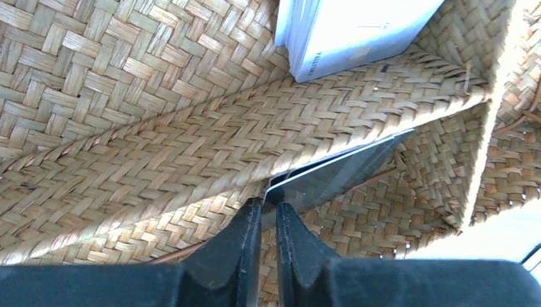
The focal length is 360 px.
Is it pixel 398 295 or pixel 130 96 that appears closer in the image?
pixel 398 295

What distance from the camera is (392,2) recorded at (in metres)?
0.12

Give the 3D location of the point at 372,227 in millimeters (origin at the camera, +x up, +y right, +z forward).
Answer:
(-43, 59, 205)

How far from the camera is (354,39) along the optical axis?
0.13 metres

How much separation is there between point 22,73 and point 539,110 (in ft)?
0.93

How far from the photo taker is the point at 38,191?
0.13m

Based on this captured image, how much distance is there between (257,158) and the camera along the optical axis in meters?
0.12

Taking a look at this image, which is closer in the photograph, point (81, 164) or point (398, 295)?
point (398, 295)

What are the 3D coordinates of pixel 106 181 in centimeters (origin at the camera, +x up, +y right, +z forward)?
(-1.0, -6.0, 13.0)

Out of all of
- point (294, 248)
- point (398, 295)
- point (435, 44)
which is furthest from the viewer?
point (435, 44)

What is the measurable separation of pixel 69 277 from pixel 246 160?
91 millimetres

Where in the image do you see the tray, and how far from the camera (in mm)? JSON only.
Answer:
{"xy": [89, 87], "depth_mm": 145}

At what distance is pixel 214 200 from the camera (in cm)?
20.0

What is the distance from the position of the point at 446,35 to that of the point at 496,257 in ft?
1.02

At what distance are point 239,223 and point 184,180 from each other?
0.99 inches

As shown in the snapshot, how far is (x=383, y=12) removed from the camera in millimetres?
120

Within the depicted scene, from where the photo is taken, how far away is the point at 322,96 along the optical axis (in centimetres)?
14.6

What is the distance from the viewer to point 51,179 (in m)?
0.14

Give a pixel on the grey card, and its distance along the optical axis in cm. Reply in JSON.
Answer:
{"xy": [336, 173], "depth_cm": 20.5}
